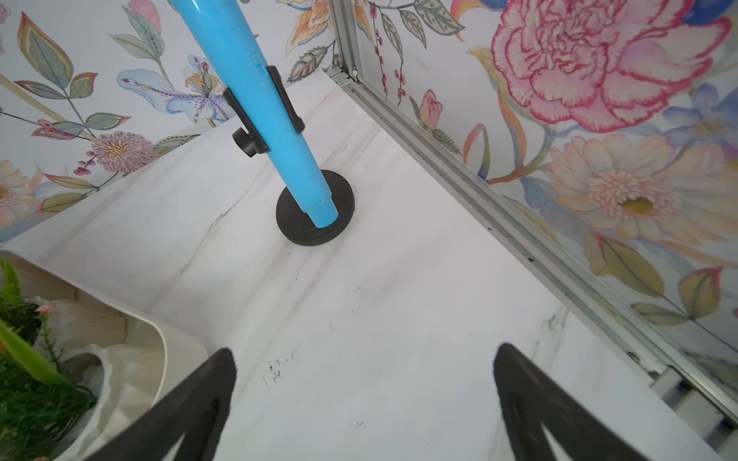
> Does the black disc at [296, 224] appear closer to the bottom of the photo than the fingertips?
no
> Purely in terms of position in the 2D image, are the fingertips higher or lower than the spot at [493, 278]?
lower
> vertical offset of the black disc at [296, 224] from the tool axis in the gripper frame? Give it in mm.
down: 70mm
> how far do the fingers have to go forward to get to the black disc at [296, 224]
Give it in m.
0.243m
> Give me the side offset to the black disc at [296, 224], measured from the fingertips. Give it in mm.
left: 88mm
